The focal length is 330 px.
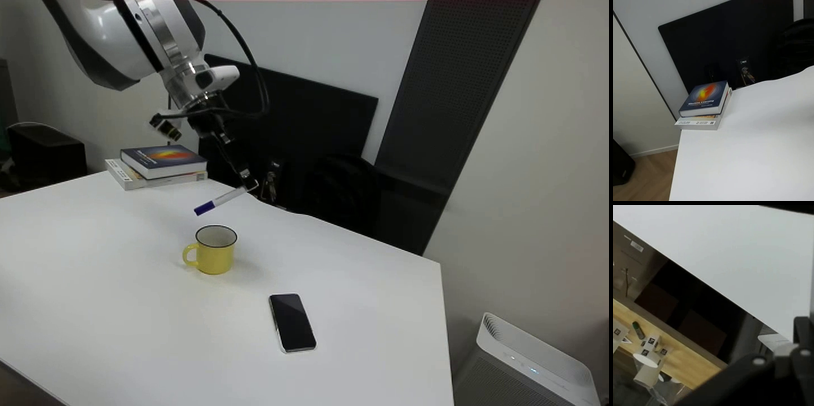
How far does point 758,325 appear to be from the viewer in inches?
77.09

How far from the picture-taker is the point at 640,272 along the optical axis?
8.655 feet

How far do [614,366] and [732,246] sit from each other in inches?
179.41

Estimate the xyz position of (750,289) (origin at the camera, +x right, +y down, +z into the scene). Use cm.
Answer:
(7.5, -3.1, 65.3)

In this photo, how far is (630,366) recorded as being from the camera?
15.974ft

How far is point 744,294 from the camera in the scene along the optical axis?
2.223 ft

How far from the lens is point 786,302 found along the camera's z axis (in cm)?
62.9

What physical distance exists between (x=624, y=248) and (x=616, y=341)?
1.253 metres

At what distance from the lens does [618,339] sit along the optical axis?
1.361 metres

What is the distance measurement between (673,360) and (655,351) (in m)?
0.195

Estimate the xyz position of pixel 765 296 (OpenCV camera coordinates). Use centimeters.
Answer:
(10.3, -1.8, 64.6)

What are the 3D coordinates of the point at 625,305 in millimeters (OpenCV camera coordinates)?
(-301, 0, 1215)

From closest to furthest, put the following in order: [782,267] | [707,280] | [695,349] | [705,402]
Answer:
1. [705,402]
2. [782,267]
3. [707,280]
4. [695,349]

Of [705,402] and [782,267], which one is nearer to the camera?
[705,402]

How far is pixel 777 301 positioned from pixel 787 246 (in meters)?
0.161

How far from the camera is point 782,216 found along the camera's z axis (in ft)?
1.506

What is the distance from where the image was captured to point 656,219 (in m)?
0.610

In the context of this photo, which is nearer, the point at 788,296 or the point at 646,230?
the point at 788,296

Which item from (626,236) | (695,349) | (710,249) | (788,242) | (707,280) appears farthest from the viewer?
(626,236)

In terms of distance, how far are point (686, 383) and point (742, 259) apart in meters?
1.262

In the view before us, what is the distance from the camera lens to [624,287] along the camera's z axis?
2.974m

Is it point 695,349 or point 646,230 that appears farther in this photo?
point 695,349

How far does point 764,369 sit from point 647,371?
1.397m
